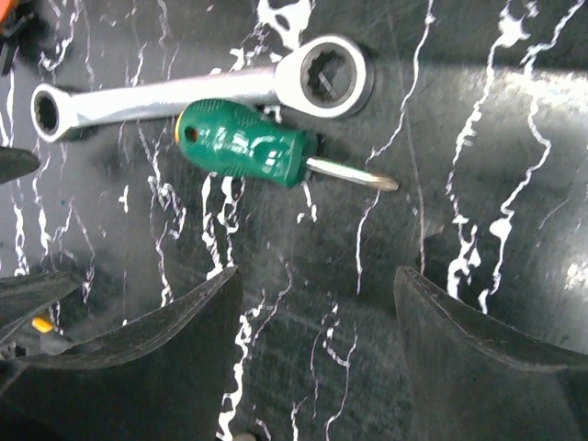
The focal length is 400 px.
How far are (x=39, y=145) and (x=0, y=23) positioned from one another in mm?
79

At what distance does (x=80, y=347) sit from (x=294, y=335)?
0.138 metres

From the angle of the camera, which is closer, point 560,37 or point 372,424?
point 560,37

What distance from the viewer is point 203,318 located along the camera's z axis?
0.101 m

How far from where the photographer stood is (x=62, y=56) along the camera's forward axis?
10.30 inches

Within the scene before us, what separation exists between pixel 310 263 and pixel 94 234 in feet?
0.557

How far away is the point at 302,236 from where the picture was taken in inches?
7.54

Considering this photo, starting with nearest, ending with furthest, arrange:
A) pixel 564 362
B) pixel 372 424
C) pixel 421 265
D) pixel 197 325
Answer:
pixel 564 362 → pixel 197 325 → pixel 421 265 → pixel 372 424

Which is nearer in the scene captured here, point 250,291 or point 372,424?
point 372,424

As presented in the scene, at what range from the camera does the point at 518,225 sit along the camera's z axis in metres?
0.141

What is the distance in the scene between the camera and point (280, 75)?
0.566 feet

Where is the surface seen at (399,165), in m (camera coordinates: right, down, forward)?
(0.043, -0.022, 0.161)

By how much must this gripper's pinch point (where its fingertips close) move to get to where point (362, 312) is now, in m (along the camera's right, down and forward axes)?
(0.023, 0.022, 0.033)

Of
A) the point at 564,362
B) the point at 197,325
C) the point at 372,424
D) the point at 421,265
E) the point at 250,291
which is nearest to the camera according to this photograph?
the point at 564,362

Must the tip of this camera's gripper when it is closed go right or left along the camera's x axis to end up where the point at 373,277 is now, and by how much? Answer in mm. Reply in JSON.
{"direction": "right", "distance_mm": 27}

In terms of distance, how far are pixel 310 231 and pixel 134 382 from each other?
12.9 cm

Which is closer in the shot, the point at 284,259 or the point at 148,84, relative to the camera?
the point at 284,259

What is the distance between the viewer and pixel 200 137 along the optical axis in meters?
0.168

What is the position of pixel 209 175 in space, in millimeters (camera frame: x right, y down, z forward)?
(-44, -24, 215)

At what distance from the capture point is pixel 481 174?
0.475ft

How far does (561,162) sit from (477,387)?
9.9 centimetres

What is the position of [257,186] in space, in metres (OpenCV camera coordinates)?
(-0.018, -0.017, 0.200)

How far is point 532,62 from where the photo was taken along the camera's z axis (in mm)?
130

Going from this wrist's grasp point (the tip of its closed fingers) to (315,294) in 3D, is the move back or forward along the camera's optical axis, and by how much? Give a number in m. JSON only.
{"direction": "forward", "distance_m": 0.045}

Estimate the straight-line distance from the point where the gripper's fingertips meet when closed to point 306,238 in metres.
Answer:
0.044

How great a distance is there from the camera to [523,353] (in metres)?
0.068

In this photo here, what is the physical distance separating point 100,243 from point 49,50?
0.129 m
